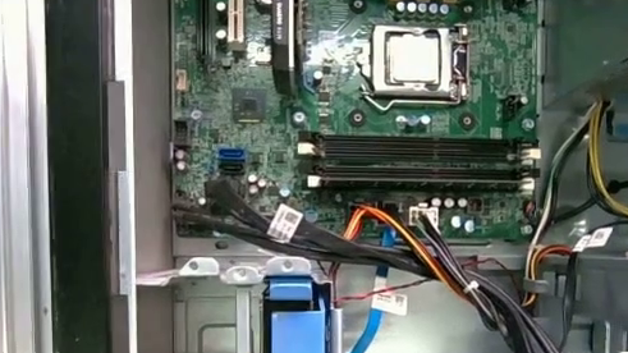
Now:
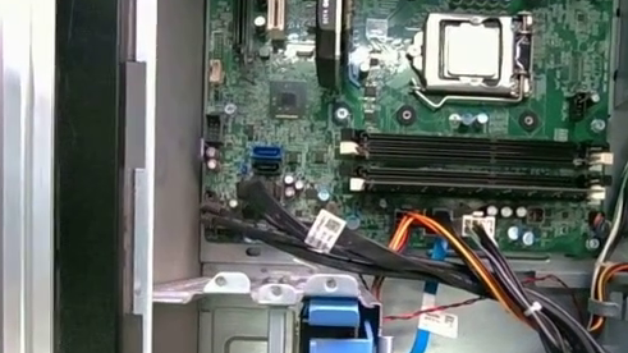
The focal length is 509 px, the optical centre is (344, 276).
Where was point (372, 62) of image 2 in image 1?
[325, 70]
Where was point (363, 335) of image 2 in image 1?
[317, 308]
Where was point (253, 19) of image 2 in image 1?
[215, 32]
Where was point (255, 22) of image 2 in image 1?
[216, 35]
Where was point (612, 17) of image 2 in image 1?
[537, 27]
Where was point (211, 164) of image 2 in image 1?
[180, 165]
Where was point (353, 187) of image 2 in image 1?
[311, 183]
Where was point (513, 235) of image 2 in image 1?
[456, 224]
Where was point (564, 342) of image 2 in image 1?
[499, 315]
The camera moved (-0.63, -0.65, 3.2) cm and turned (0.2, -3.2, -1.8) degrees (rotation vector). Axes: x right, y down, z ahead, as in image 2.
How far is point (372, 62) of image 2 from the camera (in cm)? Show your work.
Same point in image 1: (325, 70)
Lens distortion: small
Corrected for the turn = (325, 70) rotated by (-0.2, 3.2, 1.8) degrees = (360, 72)
Shift in x = 360 − 372 = -12 px
Pixels from centre = 360 − 344 = 16 px
Depth = (focal length × move right − pixels from centre × move ahead) ÷ shift = (509 × (-0.63) − 16 × 3.2) ÷ (-12) = (-320.67 − 51.2) ÷ (-12) = -371.87 ÷ (-12) = 31.0 cm
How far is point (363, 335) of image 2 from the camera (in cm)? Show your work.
Same point in image 1: (317, 308)
Lens distortion: small
Corrected for the turn = (317, 308) rotated by (-0.2, 3.2, 1.8) degrees = (344, 309)
Shift in y = 309 − 335 = -26 px
Pixels from centre = 309 − 276 = 33 px
Depth = (focal length × move down − pixels from centre × move ahead) ÷ shift = (509 × (-0.65) − 33 × 3.2) ÷ (-26) = (-330.85 − 105.6) ÷ (-26) = -436.45 ÷ (-26) = 16.8 cm
